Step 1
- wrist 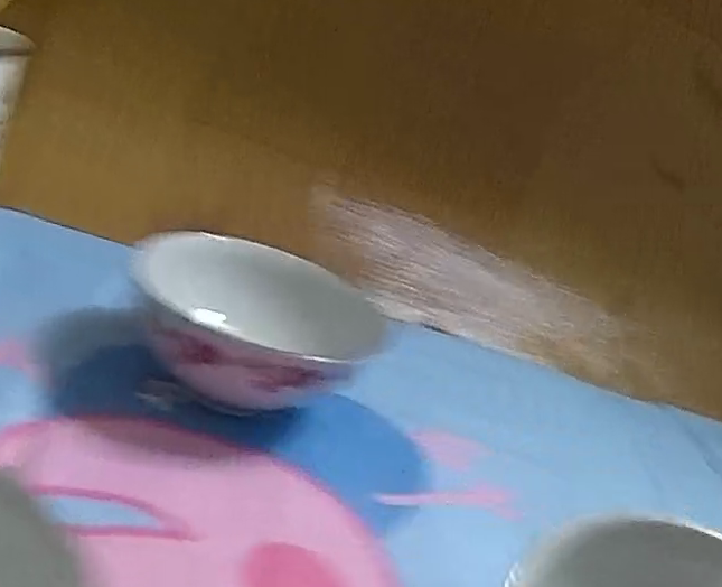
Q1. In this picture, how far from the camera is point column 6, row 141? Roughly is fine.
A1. 390 millimeters

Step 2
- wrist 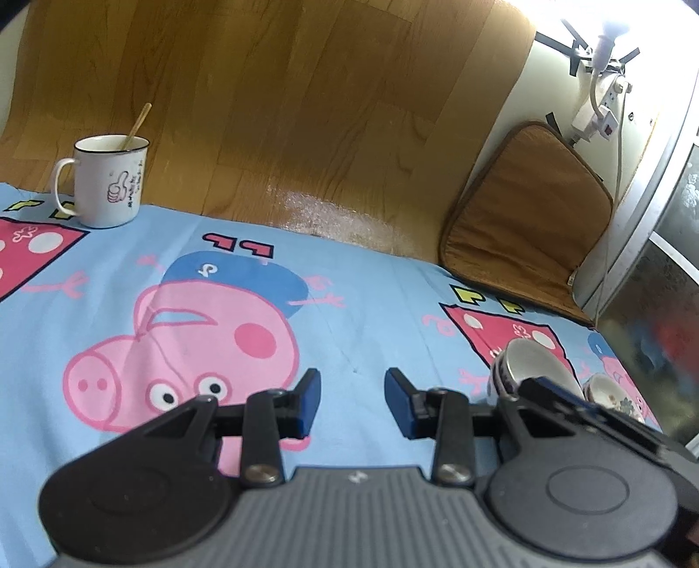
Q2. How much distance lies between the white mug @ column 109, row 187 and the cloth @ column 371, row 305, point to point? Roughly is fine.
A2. 294 millimeters

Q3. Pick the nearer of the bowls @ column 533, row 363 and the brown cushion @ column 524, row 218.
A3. the bowls

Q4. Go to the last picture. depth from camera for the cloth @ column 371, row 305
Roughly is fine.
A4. 316 millimeters

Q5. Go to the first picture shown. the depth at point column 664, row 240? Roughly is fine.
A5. 457 millimeters

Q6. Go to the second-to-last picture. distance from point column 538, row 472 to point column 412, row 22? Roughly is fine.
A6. 231 millimeters

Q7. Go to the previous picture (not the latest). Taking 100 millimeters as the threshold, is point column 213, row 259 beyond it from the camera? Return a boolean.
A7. true

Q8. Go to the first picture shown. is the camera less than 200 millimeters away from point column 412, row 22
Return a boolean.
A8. false

